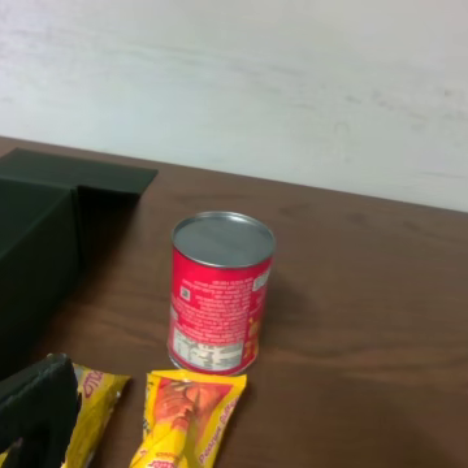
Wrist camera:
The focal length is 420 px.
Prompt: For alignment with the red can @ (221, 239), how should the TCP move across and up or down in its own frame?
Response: Left by 3.6 cm, then down by 4.9 cm

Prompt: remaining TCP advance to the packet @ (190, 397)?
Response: Approx. 11.3 cm

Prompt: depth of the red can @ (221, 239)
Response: Approx. 27.7 cm

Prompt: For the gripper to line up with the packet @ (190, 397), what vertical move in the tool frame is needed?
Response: Down by 12.0 cm

